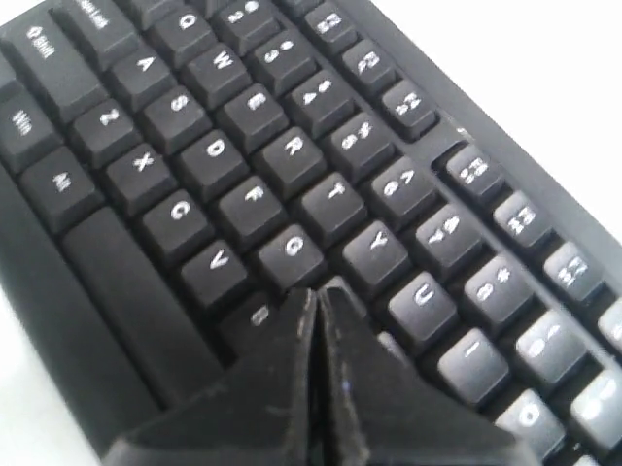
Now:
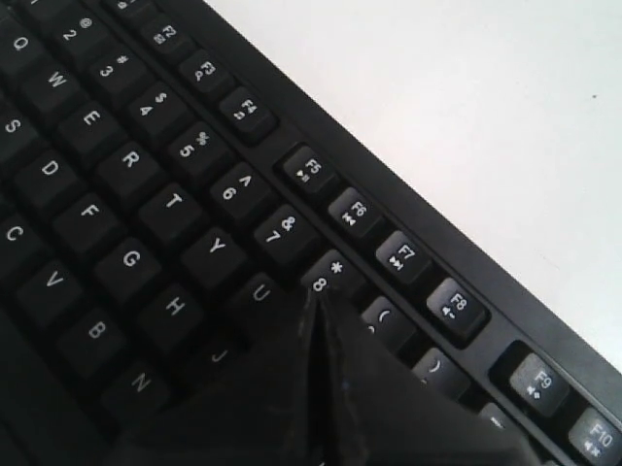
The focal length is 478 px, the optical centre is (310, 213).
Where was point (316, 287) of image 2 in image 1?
[481, 294]
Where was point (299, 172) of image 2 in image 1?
[464, 172]
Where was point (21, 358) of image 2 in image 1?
[185, 332]
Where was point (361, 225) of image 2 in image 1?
[528, 234]
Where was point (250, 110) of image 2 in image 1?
[413, 104]
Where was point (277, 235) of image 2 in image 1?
[439, 236]
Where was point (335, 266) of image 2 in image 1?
[502, 273]
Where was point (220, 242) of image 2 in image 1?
[381, 237]
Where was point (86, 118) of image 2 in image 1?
[252, 101]
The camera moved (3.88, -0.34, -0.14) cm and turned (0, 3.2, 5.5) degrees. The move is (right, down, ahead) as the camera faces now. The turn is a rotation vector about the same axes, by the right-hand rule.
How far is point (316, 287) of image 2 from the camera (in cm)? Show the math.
Same point in image 1: (481, 294)
Lens distortion: small
Corrected for the turn = (481, 294) rotated by (0, -3.2, -5.5) degrees = (458, 277)
Parallax in x = 458 − 316 = 142 px
Pixels from centre = 458 − 310 = 148 px
Depth = (focal length × move right − pixels from centre × move ahead) / parallax = (478 × 3.88 − 148 × (-0.14)) / 142 = (1854.64 − (-20.72)) / 142 = 1875.36 / 142 = 13.2 cm
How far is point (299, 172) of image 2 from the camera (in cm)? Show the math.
Same point in image 1: (464, 172)
Lens distortion: small
Corrected for the turn = (464, 172) rotated by (0, -3.2, -5.5) degrees = (431, 160)
Parallax in x = 431 − 299 = 132 px
Pixels from centre = 431 − 310 = 121 px
Depth = (focal length × move right − pixels from centre × move ahead) / parallax = (478 × 3.88 − 121 × (-0.14)) / 132 = (1854.64 − (-16.94)) / 132 = 1871.58 / 132 = 14.2 cm
